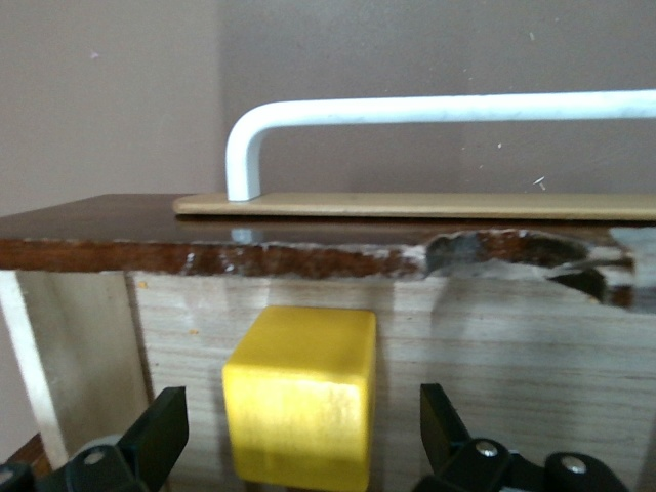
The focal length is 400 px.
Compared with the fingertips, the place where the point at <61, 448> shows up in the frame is lower.
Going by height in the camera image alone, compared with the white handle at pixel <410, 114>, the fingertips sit lower.
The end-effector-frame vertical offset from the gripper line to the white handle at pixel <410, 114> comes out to 0.103 m up.
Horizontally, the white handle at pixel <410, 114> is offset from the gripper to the right.
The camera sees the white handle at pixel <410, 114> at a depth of 0.111 m.
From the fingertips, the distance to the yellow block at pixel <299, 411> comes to 0.033 m.
